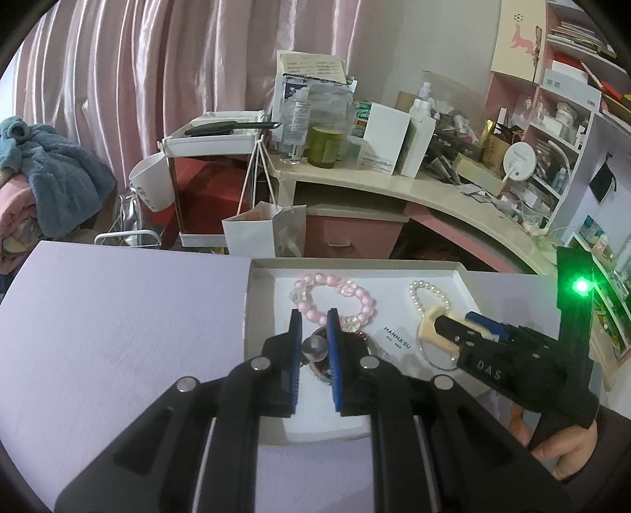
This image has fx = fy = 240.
Question: Given the spot at <510, 360> and the spot at <240, 99>, return the one farther from the camera.
Answer: The spot at <240, 99>

Question: Please give distance of the spot at <148, 86> from the spot at <510, 360>. Roughly is fine.
Answer: ~998mm

Question: Find the distance between the spot at <421, 97> and the camera. Roughly is fine.
Answer: ~712mm

Question: Give the range difference of the spot at <148, 86> relative to the spot at <235, 257>. Roughly is fine.
Answer: ~206mm

Question: Compute the depth of the spot at <153, 191> in camera coordinates. Roughly is fine.
Answer: ~402mm

Question: What depth would a depth sensor at the camera report for the spot at <365, 392>? Roughly is fine.
Answer: ~66mm

Question: How far apart, point to point, are the spot at <421, 97> and the spot at <240, 99>? Roughly is fine.
Answer: ~663mm

